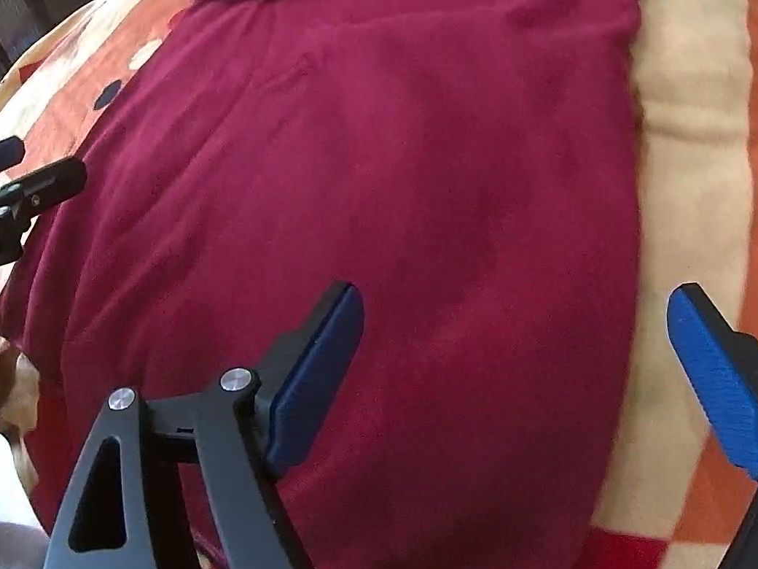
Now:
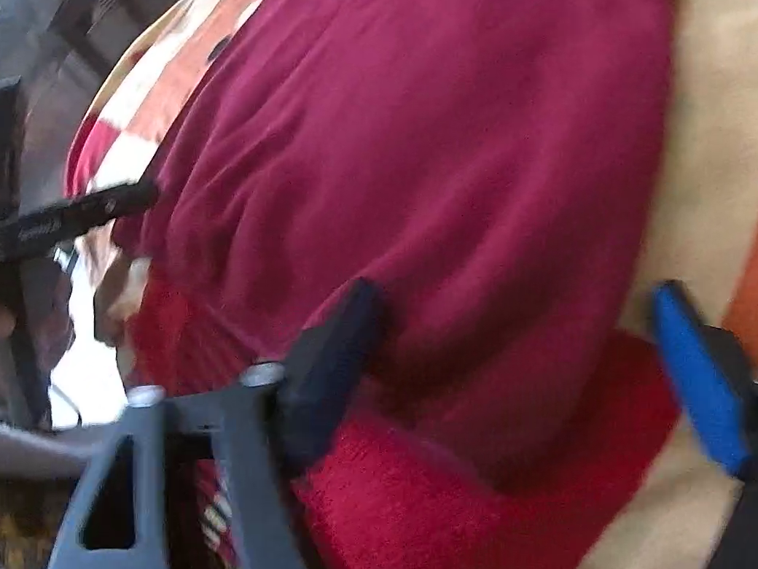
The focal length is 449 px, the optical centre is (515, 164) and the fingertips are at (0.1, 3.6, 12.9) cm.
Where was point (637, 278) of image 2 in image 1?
[609, 474]
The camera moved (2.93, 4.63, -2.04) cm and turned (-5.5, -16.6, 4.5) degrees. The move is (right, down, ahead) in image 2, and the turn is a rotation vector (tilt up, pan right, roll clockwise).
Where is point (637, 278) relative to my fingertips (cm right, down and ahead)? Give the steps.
In image 1: (609, 474)
Lens distortion: too large to triangulate
Estimated depth ≈ 12.6 cm
Right of the camera ≈ 3.6 cm
Down from the camera ≈ 3.3 cm
From the fingertips = (right, down, depth) - fingertips = (3.6, 3.3, 12.6) - (0.1, 3.6, 12.9) = (3.5, -0.3, -0.3) cm
Between the fingers? maybe
